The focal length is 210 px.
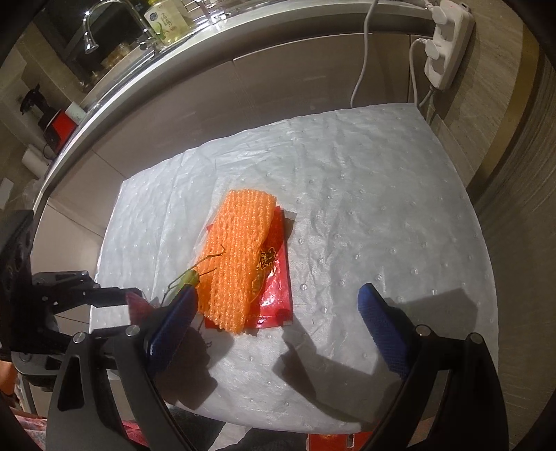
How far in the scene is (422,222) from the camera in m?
0.172

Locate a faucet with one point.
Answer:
(90, 44)

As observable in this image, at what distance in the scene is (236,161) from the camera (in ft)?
0.915

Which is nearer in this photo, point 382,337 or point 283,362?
point 382,337

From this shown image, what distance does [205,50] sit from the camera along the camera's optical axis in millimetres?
235

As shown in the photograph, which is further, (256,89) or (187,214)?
(256,89)

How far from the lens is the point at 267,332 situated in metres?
0.176

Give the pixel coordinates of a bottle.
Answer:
[163,24]

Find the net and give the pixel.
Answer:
[240,256]

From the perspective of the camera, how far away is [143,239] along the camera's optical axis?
279 millimetres

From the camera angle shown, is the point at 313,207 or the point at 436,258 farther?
the point at 313,207

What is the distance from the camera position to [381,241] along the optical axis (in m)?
0.179

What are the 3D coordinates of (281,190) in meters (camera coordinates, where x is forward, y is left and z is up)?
(0.235, -0.005, 0.042)

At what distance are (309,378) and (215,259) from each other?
13.9cm

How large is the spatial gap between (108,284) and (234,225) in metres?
0.275

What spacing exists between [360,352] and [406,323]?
9.8 centimetres

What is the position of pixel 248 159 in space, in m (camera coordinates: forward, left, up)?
(0.272, 0.038, 0.091)

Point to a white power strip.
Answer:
(448, 41)

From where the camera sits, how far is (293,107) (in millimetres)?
349

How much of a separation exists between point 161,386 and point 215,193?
0.259 metres

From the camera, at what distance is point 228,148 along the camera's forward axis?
0.296 m
